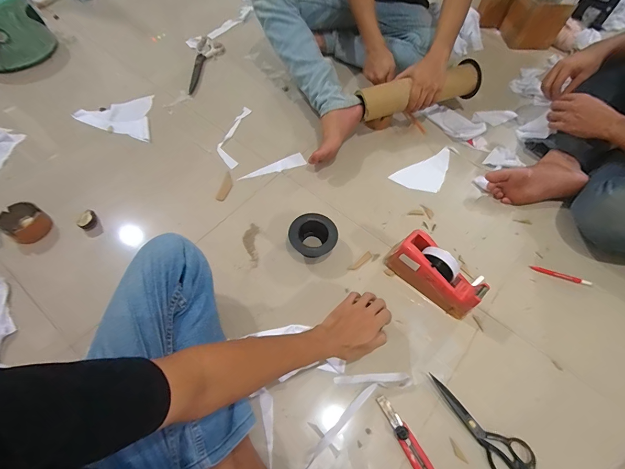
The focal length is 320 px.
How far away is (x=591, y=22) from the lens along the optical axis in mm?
1426

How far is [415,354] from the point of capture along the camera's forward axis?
64.9 centimetres

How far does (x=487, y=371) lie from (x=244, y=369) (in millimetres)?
495

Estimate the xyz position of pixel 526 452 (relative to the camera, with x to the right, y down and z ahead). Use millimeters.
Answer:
(378, 384, 570)

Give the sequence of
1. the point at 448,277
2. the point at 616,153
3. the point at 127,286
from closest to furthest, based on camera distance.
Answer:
the point at 127,286, the point at 448,277, the point at 616,153

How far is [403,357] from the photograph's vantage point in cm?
64.3

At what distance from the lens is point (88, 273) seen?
0.716 metres

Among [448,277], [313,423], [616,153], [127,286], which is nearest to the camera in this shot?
[127,286]

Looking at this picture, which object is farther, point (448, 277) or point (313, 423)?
point (448, 277)

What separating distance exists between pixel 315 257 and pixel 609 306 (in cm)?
66.5

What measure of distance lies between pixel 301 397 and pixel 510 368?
0.417 meters

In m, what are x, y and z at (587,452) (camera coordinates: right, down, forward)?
(0.492, 0.391, 0.580)

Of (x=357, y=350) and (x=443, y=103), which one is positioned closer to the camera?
(x=357, y=350)

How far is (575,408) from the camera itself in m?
0.618

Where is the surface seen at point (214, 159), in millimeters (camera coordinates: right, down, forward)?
(-321, -244, 1057)

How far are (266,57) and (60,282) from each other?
941mm

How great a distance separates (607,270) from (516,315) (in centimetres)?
27.9

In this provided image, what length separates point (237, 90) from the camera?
1.066 metres

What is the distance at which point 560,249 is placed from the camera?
0.782 m

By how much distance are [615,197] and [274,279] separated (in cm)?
76.2

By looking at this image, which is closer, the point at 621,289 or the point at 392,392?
the point at 392,392

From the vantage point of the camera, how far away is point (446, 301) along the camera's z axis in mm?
675

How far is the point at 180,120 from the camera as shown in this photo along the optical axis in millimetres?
1023
